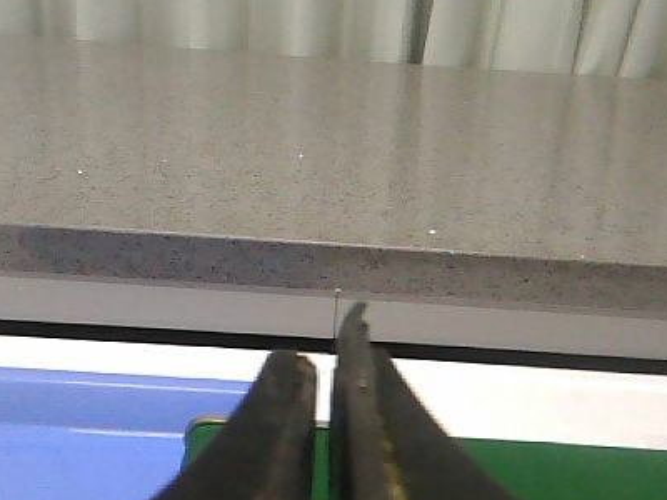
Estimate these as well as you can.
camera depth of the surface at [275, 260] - 60.6 centimetres.
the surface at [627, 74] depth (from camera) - 115.7 centimetres.
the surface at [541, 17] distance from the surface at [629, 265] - 61.7 centimetres.
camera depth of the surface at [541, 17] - 111.7 centimetres.
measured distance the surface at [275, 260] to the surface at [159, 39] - 68.0 centimetres.
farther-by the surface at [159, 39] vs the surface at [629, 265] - 57.0 centimetres.
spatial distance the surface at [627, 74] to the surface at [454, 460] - 117.6 centimetres.
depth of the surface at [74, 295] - 62.2 centimetres.
